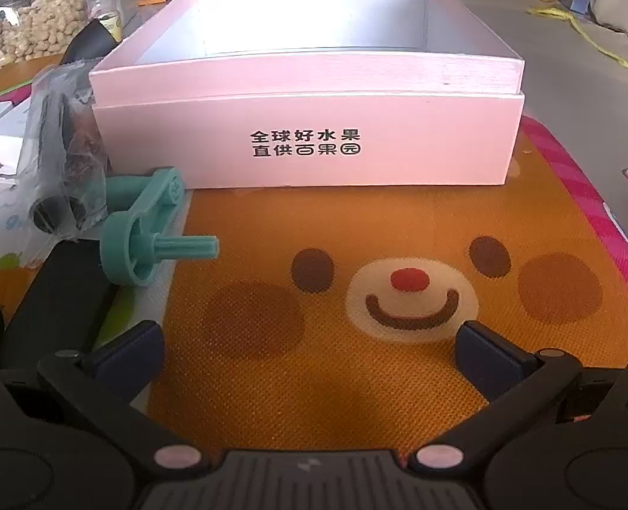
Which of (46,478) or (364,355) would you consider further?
(364,355)

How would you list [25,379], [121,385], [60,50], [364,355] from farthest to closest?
[60,50] > [364,355] > [121,385] > [25,379]

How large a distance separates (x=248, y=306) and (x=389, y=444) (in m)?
0.074

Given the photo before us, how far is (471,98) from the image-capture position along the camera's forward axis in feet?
0.577

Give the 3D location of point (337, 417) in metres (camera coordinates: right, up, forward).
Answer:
(0.008, -0.052, 0.135)

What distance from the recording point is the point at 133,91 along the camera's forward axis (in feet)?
0.585

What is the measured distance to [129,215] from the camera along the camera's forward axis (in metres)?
0.160

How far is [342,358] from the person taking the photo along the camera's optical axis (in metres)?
0.151

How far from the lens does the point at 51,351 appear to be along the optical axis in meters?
0.140

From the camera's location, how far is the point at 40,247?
0.624 ft

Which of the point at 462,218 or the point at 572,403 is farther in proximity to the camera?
the point at 462,218

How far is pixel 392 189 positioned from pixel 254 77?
3.36 inches

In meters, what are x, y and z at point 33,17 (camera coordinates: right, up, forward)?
(-0.455, 0.372, 0.533)

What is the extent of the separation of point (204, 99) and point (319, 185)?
2.76 inches

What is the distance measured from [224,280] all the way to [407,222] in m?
0.084

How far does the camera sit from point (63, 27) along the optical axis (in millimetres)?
557

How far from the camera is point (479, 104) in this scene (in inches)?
7.01

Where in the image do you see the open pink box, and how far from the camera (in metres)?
[309,141], 0.195 metres
